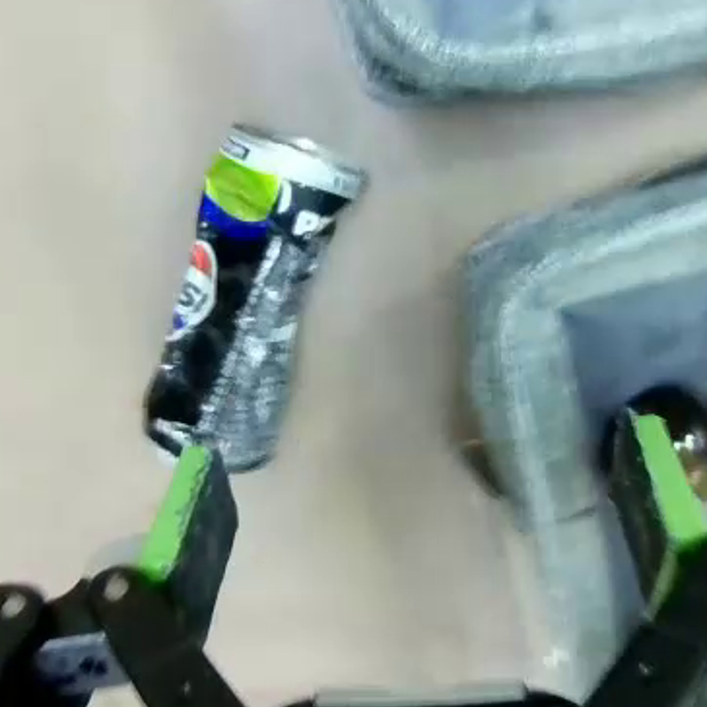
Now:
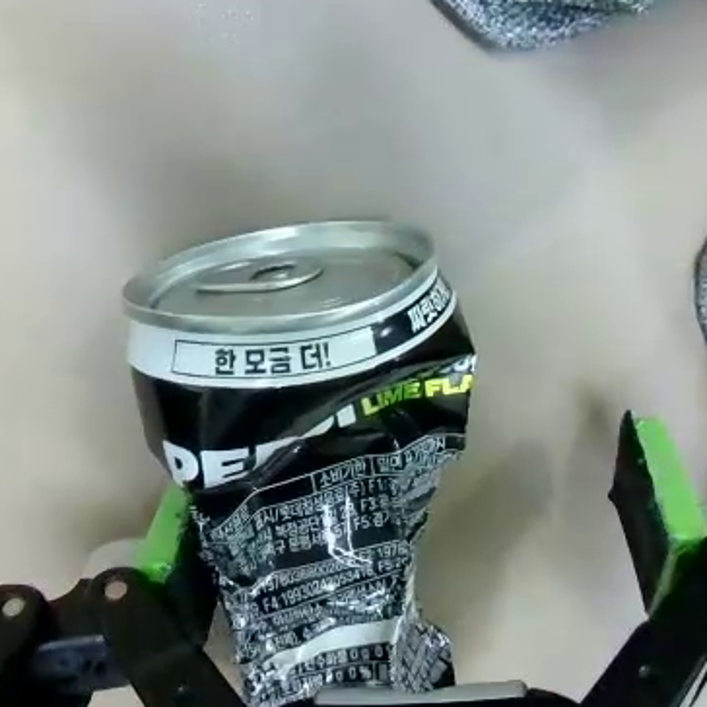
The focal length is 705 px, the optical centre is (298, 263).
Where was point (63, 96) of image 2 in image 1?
[164, 53]
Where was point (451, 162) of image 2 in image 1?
[329, 149]
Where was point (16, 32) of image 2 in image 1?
[155, 15]
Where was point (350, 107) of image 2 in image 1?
[290, 106]
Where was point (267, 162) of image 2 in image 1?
[243, 117]
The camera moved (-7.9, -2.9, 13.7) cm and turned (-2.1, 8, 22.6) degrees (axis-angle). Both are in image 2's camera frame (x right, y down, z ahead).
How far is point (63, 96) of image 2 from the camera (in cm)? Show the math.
In image 1: (164, 53)
Lens distortion: too large to triangulate
Estimated depth: about 13.8 cm
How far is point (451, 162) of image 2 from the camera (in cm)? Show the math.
In image 1: (329, 149)
Lens distortion: small
Without the rotation = (329, 149) rotated by (2.1, -8, -22.6) degrees = (181, 138)
Parallax in x = 181 - 451 = -270 px
Pixels from centre = 181 - 298 = -117 px
Depth = (focal length * move right - pixels from centre * move ahead) / parallax = (705 * (-7.9) - (-117) * 13.7) / (-270) = (-5569.5 - (-1602.9)) / (-270) = -3966.6 / (-270) = 14.7 cm
